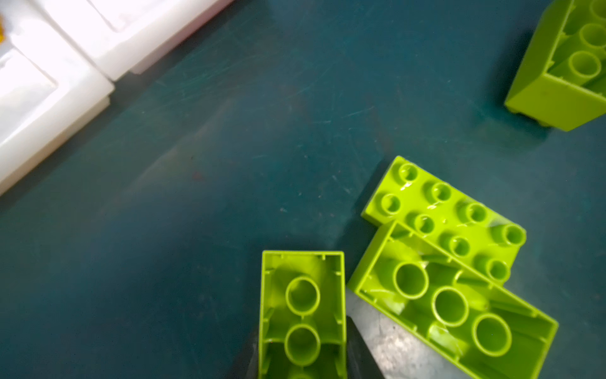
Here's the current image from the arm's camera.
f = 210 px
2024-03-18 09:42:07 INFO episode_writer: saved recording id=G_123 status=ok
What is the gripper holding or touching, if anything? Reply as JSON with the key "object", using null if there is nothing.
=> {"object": "green toy brick"}
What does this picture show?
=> It shows several lime green toy bricks on a dark teal surface, with white plastic containers in one corner and dark gripper fingers at the bottom edge.
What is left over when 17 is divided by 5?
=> The remainder is 2.
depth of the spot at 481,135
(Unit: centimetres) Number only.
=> 11.1
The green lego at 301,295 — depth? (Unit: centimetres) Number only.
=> 8.3
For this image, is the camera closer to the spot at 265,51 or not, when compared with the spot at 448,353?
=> no
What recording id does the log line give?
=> The recording id is G_123.
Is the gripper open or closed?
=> Partly closed
